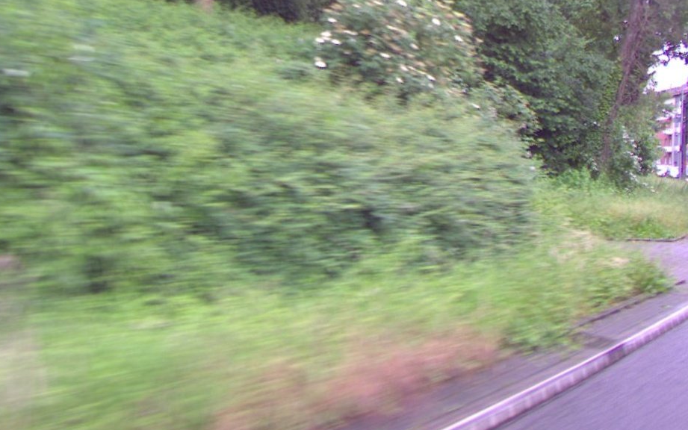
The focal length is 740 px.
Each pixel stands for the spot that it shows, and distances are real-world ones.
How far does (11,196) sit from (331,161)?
116 inches

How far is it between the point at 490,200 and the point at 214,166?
3.05 metres

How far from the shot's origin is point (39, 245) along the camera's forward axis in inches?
170

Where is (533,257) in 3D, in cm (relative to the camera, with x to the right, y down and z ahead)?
(177, 38, 745)

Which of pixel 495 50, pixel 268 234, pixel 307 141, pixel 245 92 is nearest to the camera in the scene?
pixel 268 234

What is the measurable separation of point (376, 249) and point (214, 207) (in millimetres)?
1367

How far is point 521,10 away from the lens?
22.9 meters

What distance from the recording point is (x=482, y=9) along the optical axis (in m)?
22.3

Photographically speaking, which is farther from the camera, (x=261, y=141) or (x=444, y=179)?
(x=444, y=179)

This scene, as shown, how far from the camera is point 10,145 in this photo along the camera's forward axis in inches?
181

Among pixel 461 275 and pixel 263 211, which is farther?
pixel 461 275

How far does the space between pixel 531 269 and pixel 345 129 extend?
210cm

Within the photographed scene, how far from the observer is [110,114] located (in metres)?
5.45

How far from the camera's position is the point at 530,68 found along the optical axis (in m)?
23.1

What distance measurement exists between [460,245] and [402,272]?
1127mm

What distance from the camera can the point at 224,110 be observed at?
6354 mm

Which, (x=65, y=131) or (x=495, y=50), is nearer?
(x=65, y=131)

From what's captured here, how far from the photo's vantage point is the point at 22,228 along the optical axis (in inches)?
167

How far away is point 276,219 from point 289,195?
0.92 feet

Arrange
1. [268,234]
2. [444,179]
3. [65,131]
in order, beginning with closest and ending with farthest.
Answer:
[65,131] < [268,234] < [444,179]

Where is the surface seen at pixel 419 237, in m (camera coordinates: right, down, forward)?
(0.61, 0.17, 6.30)

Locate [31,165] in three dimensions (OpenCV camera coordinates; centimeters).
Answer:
(-203, -30, 461)

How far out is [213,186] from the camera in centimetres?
568
